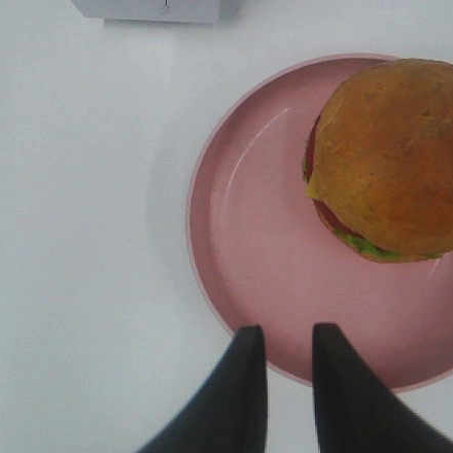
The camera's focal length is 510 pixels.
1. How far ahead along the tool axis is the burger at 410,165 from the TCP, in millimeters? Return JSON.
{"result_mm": 131}
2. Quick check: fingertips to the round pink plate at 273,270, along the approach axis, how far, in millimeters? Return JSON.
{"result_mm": 199}
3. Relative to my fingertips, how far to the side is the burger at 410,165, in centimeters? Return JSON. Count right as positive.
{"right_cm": 6.3}
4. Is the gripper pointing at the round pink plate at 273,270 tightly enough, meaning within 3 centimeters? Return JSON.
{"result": false}
